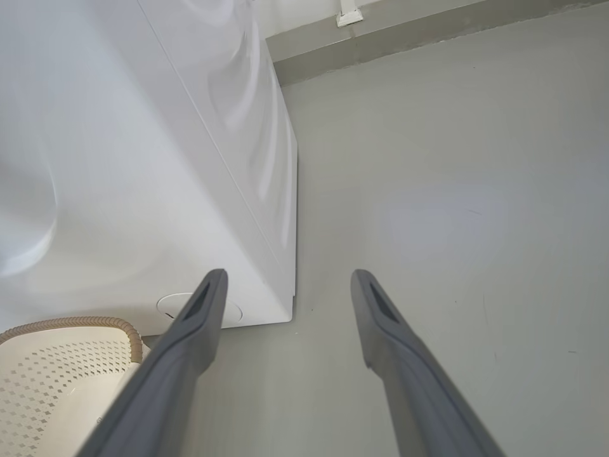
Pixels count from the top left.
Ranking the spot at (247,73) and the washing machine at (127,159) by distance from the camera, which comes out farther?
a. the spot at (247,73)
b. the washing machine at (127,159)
a.
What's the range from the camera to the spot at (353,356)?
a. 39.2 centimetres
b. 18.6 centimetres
a.
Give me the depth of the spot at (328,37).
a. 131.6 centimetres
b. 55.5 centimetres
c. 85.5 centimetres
c.
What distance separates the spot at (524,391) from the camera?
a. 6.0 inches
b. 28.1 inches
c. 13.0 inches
c.
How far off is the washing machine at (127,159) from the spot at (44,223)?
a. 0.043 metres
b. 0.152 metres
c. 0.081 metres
b.
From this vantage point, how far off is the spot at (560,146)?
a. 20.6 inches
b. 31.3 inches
a.
